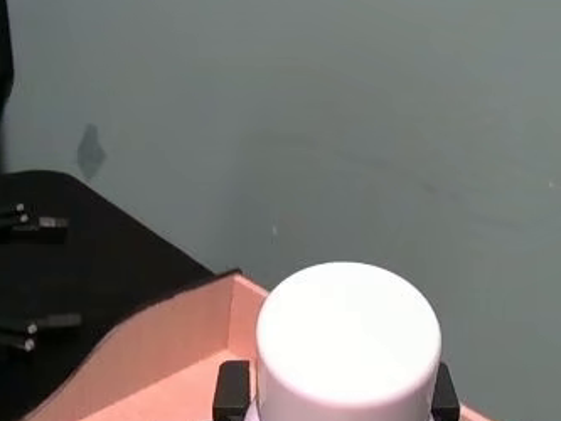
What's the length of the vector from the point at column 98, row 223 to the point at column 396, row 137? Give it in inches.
about 16.0in

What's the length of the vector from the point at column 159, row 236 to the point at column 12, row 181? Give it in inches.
about 8.9in

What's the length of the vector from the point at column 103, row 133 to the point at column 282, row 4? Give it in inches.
about 13.7in

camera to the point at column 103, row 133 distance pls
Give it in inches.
about 32.2in

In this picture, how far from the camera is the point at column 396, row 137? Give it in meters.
about 0.505m

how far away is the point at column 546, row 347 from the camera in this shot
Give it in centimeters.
about 45.4cm

